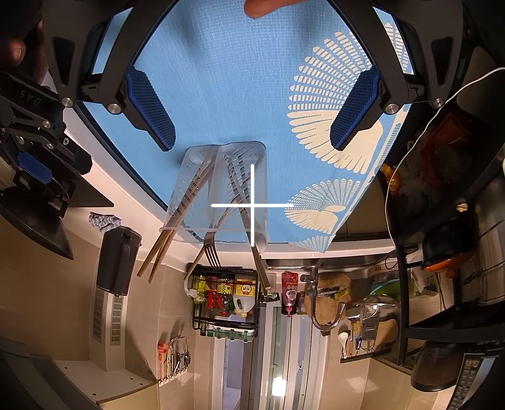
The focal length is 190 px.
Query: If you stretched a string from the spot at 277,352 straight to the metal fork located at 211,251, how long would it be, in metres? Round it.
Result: 1.26
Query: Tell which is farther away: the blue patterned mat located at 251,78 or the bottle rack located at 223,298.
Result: bottle rack
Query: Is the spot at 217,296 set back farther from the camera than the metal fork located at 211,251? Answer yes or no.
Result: Yes.
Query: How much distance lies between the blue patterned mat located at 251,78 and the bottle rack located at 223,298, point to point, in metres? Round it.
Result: 1.10
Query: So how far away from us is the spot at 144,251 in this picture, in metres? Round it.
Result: 0.89
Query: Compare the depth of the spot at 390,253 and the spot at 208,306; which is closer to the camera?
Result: spot at 390,253
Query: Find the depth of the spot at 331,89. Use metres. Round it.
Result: 0.20
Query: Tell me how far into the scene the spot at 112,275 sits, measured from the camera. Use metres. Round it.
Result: 0.49
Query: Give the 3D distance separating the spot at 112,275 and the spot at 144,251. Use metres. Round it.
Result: 0.41
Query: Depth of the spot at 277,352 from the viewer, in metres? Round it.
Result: 1.05
